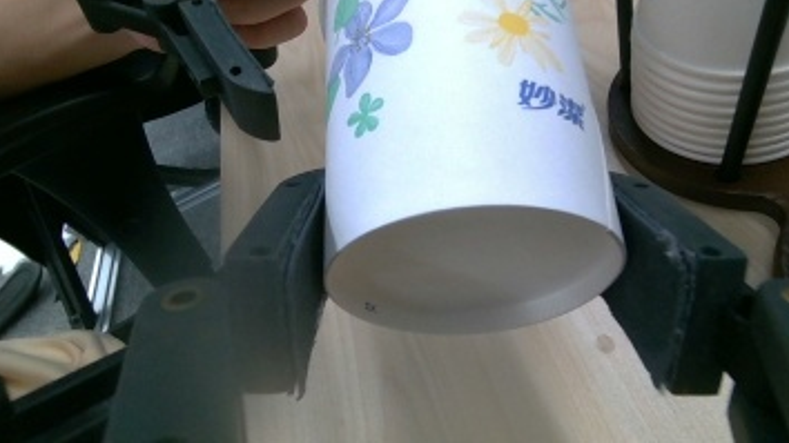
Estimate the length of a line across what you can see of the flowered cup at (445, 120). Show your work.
True size ≈ 4.3 cm
Endpoints: (328, 122), (595, 118)
Size in the image = √((595 − 328)² + (122 − 118)²) = 267 px
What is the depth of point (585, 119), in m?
0.075
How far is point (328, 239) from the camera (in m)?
0.072
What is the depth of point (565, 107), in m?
0.071
